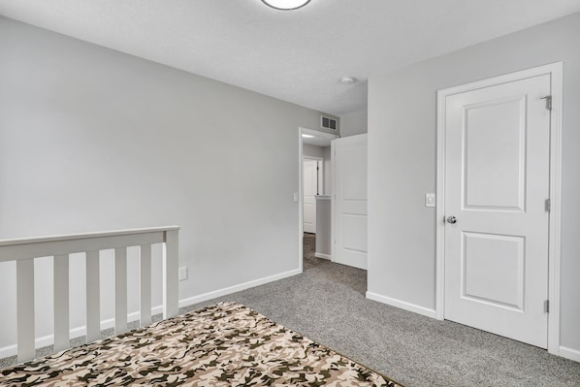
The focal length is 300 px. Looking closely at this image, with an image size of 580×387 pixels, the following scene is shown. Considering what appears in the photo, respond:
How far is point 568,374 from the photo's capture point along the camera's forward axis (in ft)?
5.74

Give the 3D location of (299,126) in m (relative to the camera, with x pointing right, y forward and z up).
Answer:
(0.13, 4.00, 0.91)

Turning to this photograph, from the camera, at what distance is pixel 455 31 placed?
2136mm

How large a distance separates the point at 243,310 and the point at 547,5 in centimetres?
264

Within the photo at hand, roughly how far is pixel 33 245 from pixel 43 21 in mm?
1702

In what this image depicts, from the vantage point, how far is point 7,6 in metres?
1.93

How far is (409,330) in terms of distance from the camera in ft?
7.76

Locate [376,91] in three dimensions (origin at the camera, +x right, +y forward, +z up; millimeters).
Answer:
(883, 2980, 1035)

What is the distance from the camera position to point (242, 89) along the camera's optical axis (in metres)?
3.39

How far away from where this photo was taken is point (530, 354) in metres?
1.97

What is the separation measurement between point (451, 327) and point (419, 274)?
481 mm

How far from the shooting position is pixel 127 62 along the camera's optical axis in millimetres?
2565

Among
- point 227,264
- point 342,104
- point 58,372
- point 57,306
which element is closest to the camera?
point 58,372

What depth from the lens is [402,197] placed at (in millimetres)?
2804

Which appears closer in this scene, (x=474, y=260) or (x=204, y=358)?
(x=204, y=358)

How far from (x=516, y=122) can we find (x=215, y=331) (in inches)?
95.8

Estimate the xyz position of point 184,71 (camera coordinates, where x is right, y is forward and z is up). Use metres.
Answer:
(-1.02, 2.91, 1.19)

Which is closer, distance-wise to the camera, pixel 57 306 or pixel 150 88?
pixel 57 306

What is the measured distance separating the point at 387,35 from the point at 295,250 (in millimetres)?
2728

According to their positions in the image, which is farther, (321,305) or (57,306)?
(321,305)

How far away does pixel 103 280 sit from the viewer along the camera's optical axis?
96.4 inches

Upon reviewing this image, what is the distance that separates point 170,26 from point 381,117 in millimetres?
1998

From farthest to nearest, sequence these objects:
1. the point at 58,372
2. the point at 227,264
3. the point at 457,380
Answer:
the point at 227,264 > the point at 457,380 > the point at 58,372
